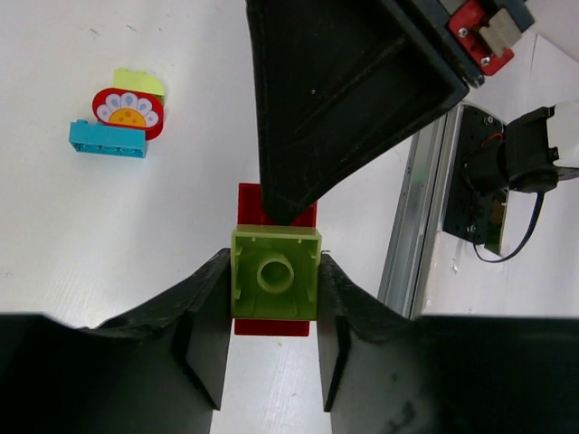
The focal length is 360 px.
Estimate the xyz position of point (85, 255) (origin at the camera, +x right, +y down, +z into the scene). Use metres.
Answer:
(-0.196, 0.034, 0.338)

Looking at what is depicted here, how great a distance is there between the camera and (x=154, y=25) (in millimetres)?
388

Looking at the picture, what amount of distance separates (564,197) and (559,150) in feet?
0.940

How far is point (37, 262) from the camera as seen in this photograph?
0.323 metres

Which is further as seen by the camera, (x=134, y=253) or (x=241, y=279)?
(x=134, y=253)

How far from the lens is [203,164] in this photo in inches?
15.27

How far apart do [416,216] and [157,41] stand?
38.3cm

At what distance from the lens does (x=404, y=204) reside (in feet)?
1.563

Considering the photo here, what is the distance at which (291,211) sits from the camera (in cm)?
14.0

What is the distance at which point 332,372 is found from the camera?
0.081 meters

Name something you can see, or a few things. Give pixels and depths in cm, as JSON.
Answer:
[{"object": "cyan brick", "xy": [107, 140], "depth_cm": 32.8}, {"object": "lime green lego", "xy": [274, 273], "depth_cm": 13.4}, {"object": "red lego", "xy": [271, 326], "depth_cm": 14.4}]

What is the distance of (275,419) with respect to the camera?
38.1 cm

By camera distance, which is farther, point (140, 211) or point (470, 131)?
point (470, 131)

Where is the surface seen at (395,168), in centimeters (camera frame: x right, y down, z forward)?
(14.3, -6.9, 47.7)

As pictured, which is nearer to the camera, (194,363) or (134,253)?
(194,363)

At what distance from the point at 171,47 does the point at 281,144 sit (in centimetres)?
33.9

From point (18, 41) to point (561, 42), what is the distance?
2.564ft

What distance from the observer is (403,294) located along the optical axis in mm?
460
